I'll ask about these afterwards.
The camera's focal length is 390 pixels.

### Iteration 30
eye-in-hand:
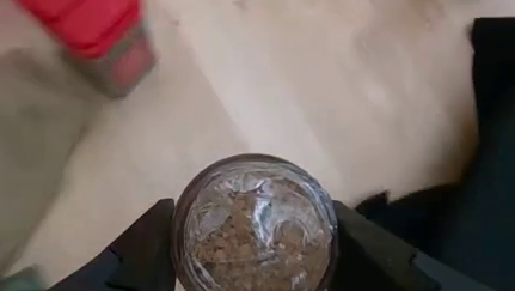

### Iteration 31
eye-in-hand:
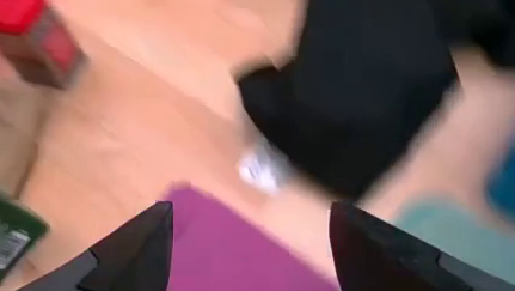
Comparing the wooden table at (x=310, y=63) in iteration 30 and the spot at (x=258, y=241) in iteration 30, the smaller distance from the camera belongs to the spot at (x=258, y=241) in iteration 30.
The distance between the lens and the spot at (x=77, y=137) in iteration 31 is 332 millimeters.
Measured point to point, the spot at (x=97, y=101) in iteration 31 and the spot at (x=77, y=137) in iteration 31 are 40 millimeters apart.
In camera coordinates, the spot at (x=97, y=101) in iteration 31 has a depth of 350 millimeters.
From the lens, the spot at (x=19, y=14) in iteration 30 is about 262 millimeters away.
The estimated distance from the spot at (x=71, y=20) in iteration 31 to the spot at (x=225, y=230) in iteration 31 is 306 millimeters.
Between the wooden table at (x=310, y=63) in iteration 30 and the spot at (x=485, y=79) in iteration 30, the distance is 126 millimeters.
